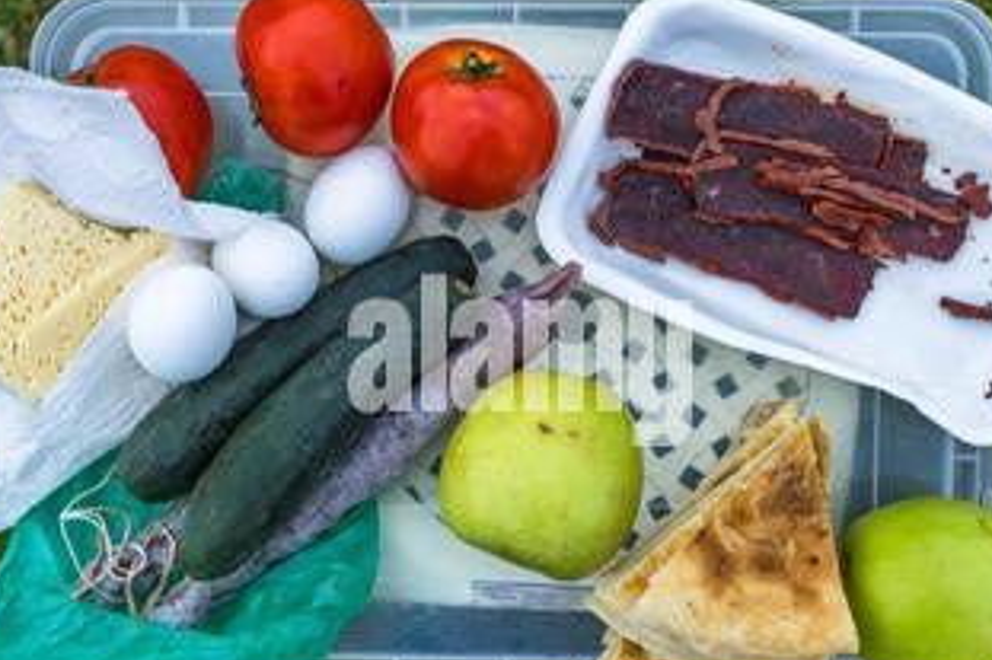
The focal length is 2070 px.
how far is it the green plastic bag at x=135, y=655 to the piece of pita bread at x=744, y=569
Use cm. Return JSON.
Answer: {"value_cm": 25.0}
What is the distance between the dark green cucumber at x=266, y=368 and the yellow cheese slice at x=43, y=285, measured point to point, in cm? Return JSON.
Answer: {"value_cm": 9.8}
Say how far the white styrofoam tray at x=907, y=294 is from the grey plastic crate at x=511, y=629. Use cm. Return JSON.
Answer: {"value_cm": 22.9}
